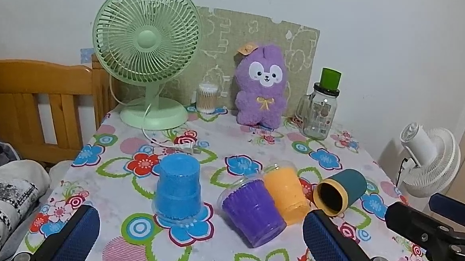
The distance separating the cotton swab jar at pixel (207,98) and the blue cup at pixel (176,194) is roughly 40.2 centimetres.
The maximum extent of the purple plush toy is roughly 21.7 centimetres.
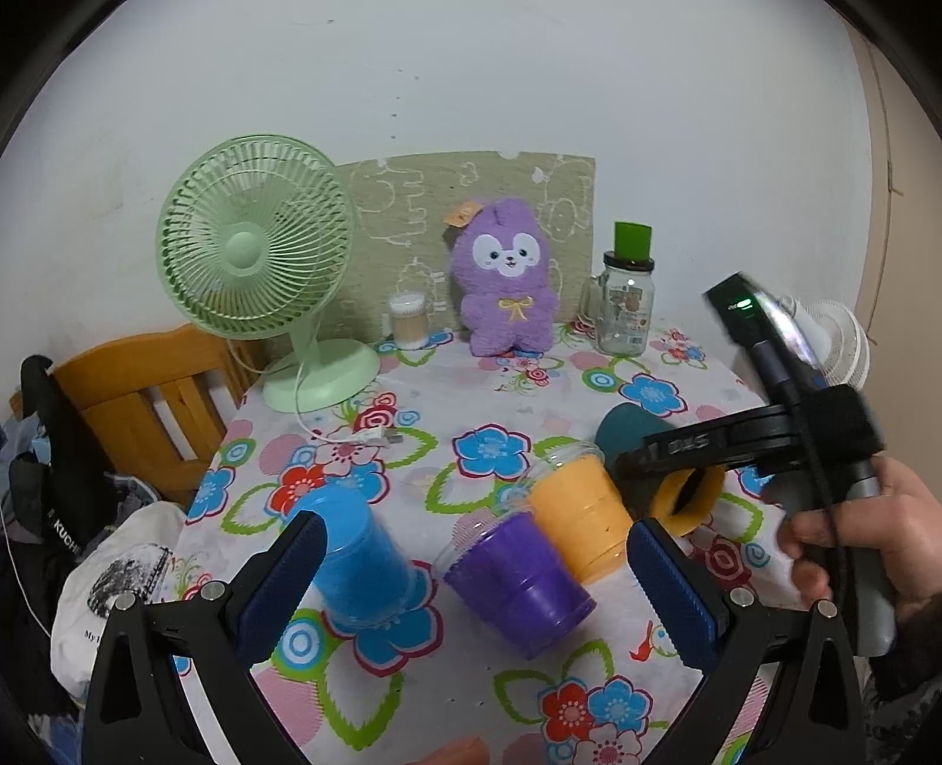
The distance separating the small swab pot at pixel (407,321) and the green lid at pixel (633,241) is roughly 33.4 centimetres.
The maximum extent of the small swab pot is roughly 8.6 centimetres.
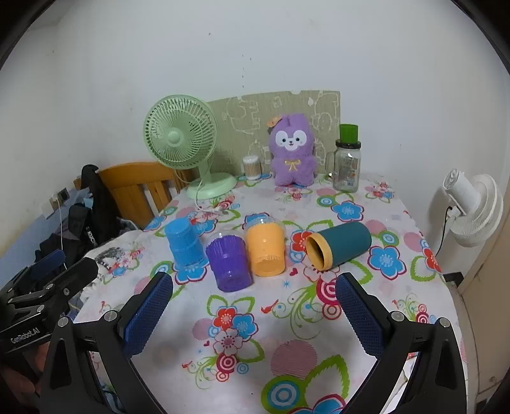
The distance separating the orange cup at pixel (266,248) and the flowered tablecloth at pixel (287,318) is roughly 11.2 centimetres.
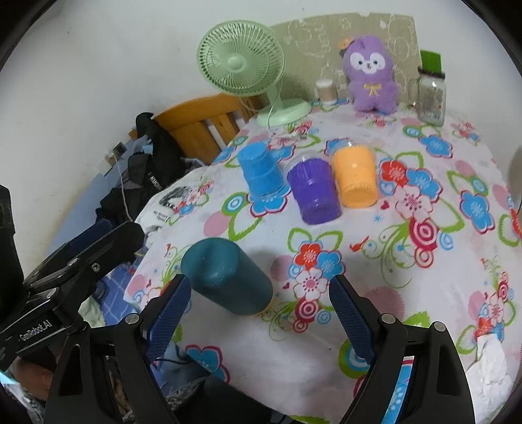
The distance separating the purple cup at pixel (314,192) and the blue cup at pixel (262,176) is roughly 10.5 centimetres.
